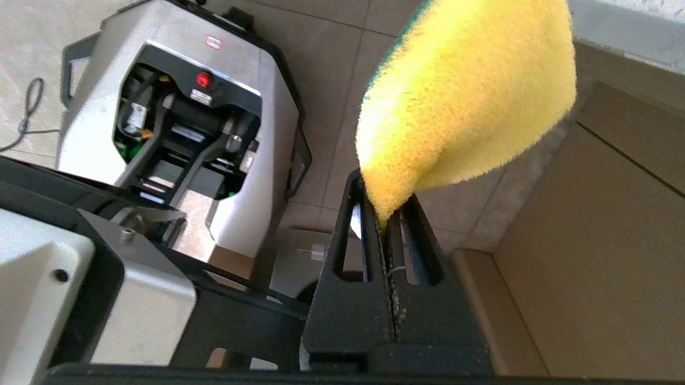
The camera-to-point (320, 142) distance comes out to 1.098 meters.
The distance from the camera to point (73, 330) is 0.240 meters.
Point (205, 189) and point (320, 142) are 0.370 meters apart.
